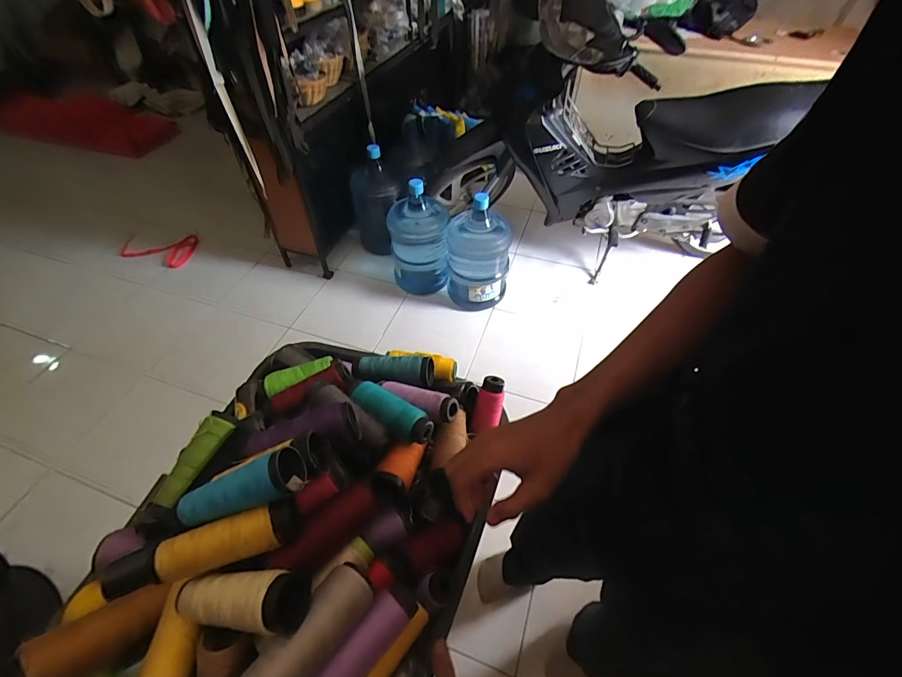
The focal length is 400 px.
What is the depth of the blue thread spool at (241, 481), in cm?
34.7
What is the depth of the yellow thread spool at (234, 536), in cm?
33.8
